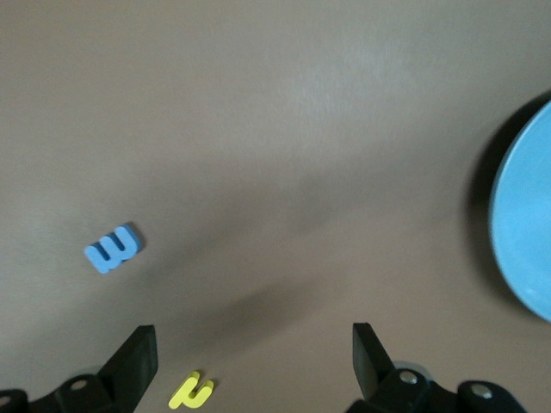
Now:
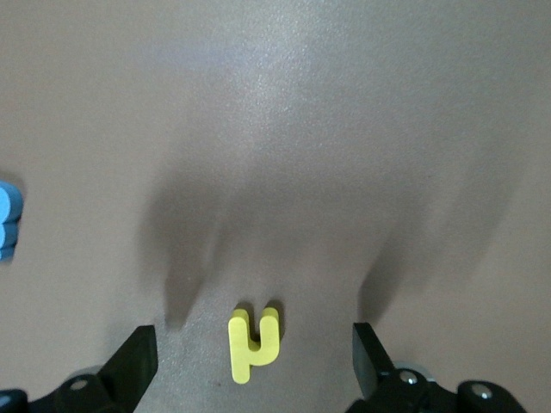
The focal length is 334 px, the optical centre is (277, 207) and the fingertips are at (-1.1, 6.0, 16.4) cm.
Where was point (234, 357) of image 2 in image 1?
[178, 395]
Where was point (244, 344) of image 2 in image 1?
[186, 392]
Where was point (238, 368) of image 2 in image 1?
[176, 401]
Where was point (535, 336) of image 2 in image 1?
out of view
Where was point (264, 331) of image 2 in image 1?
[200, 393]
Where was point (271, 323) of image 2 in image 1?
[206, 390]
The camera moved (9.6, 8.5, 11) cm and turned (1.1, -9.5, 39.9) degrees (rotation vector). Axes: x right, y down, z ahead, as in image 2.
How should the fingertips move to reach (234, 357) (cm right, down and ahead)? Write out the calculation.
In image 1: (178, 395)
Lens distortion: small
Without the rotation = (178, 395) rotated by (-1.1, 9.5, -39.9) degrees = (376, 404)
Parallax in x = 376 - 234 = 142 px
Pixels from centre = 376 - 277 = 99 px
Depth = (focal length * move right - pixels from centre * move ahead) / parallax = (334 * 9.6 - 99 * 11) / 142 = (3206.4 - 1089) / 142 = 2117.4 / 142 = 14.9 cm
Right of the camera = (x - centre x) * depth / focal length = (234 - 277) * 14.9 / 334 = -1.9 cm
Down from the camera = (y - centre y) * depth / focal length = (357 - 207) * 14.9 / 334 = 6.7 cm
Offset = (right, down, depth) - fingertips = (-1.9, 6.7, 14.9) - (-1.1, 6.0, 16.4) = (-0.8, 0.7, -1.5) cm
Between the fingers? yes
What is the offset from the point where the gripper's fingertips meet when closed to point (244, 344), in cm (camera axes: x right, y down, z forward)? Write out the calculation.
In image 1: (186, 392)
Lens distortion: small
Without the rotation = (186, 392) rotated by (-1.1, 9.5, -39.9) degrees = (381, 397)
Parallax in x = 381 - 244 = 137 px
Pixels from centre = 381 - 277 = 104 px
Depth = (focal length * move right - pixels from centre * move ahead) / parallax = (334 * 9.6 - 104 * 11) / 137 = (3206.4 - 1144) / 137 = 2062.4 / 137 = 15.1 cm
Right of the camera = (x - centre x) * depth / focal length = (244 - 277) * 15.1 / 334 = -1.5 cm
Down from the camera = (y - centre y) * depth / focal length = (344 - 207) * 15.1 / 334 = 6.2 cm
Offset = (right, down, depth) - fingertips = (-1.5, 6.2, 15.1) - (-1.1, 6.0, 16.4) = (-0.4, 0.2, -1.3) cm
Between the fingers? yes
